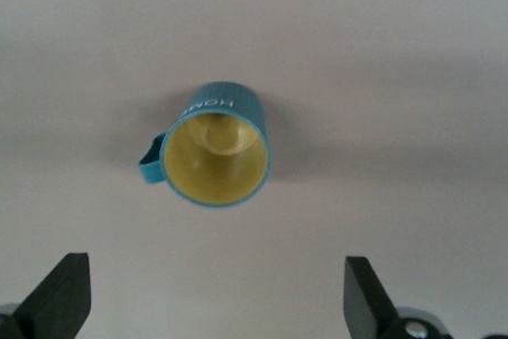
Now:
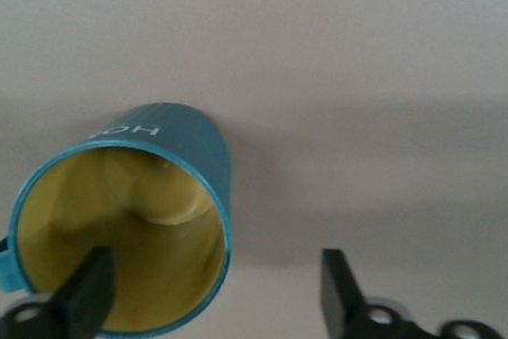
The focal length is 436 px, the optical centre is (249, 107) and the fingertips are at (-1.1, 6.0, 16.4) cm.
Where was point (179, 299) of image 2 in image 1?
[240, 191]
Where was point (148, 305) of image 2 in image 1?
[222, 192]
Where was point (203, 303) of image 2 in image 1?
[253, 192]
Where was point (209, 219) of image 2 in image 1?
[250, 152]
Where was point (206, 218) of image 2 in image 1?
[251, 150]
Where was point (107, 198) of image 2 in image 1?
[192, 141]
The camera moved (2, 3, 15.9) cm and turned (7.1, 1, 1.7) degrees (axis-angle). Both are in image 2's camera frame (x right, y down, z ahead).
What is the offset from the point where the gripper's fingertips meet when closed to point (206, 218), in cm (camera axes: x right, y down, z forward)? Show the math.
Match in image 1: (251, 150)
Lens distortion: small
With the camera's turn undone = (251, 150) rotated by (-7.1, -1, -1.7) degrees = (245, 206)
Shift in x = 245 − 206 = 39 px
Pixels from centre = 245 − 249 = -4 px
Depth = (focal length × move right − pixels from centre × move ahead) ÷ shift = (436 × 2 − (-4) × 15.9) ÷ 39 = (872 − (-63.6)) ÷ 39 = 935.6 ÷ 39 = 24.0 cm
Right of the camera = (x − centre x) × depth ÷ focal length = (206 − 249) × 24.0 ÷ 436 = -2.4 cm
Down from the camera = (y − centre y) × depth ÷ focal length = (218 − 107) × 24.0 ÷ 436 = 6.1 cm
From the fingertips = (right, down, depth) − fingertips = (-2.4, 6.1, 24.0) − (-1.1, 6.0, 16.4) = (-1.3, 0.1, 7.6) cm
If I closed now, would that point be between the fingertips? no
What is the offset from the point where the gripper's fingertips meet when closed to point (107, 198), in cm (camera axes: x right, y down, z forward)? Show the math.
Match in image 1: (192, 141)
Lens distortion: small
With the camera's turn undone = (192, 141) rotated by (-7.1, -1, -1.7) degrees = (185, 198)
Shift in x = 185 − 107 = 78 px
Pixels from centre = 185 − 249 = -64 px
Depth = (focal length × move right − pixels from centre × move ahead) ÷ shift = (436 × 2 − (-64) × 15.9) ÷ 78 = (872 − (-1017.6)) ÷ 78 = 1889.6 ÷ 78 = 24.2 cm
Right of the camera = (x − centre x) × depth ÷ focal length = (107 − 249) × 24.2 ÷ 436 = -7.9 cm
Down from the camera = (y − centre y) × depth ÷ focal length = (198 − 107) × 24.2 ÷ 436 = 5.1 cm
From the fingertips = (right, down, depth) − fingertips = (-7.9, 5.1, 24.2) − (-1.1, 6.0, 16.4) = (-6.8, -0.9, 7.8) cm
If I closed now, would that point be between the fingertips? no
